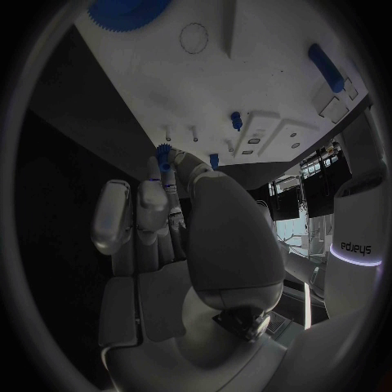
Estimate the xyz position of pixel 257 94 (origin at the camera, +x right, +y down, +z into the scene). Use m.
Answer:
(0.078, -0.100, 0.099)

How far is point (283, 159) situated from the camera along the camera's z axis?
0.256m

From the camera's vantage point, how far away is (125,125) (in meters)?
0.131

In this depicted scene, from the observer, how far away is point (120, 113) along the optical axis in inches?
4.37

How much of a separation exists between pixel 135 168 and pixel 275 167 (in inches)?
18.01

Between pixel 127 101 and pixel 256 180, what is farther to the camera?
pixel 256 180

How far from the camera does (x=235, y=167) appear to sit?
0.321m

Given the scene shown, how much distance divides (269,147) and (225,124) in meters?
0.125

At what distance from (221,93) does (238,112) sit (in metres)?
0.039

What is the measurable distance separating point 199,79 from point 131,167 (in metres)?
0.231

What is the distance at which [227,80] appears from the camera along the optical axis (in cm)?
8.8

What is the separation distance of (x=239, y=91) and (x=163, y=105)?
9.1 centimetres

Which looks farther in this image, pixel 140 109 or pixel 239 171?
pixel 239 171

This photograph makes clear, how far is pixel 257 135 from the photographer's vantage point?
16.4cm

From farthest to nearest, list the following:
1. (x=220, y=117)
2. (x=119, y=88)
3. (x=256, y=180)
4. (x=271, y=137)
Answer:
1. (x=256, y=180)
2. (x=271, y=137)
3. (x=220, y=117)
4. (x=119, y=88)

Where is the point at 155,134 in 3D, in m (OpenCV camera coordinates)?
(-0.059, -0.078, 0.157)

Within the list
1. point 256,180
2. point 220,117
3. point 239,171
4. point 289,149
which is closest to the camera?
point 220,117

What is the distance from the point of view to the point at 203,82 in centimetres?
9.1

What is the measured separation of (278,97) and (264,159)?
0.617 ft

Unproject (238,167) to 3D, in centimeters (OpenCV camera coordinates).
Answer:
(13.9, -7.1, 31.6)

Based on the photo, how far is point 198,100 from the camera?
0.366 feet

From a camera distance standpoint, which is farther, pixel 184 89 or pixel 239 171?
pixel 239 171

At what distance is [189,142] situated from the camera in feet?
0.622
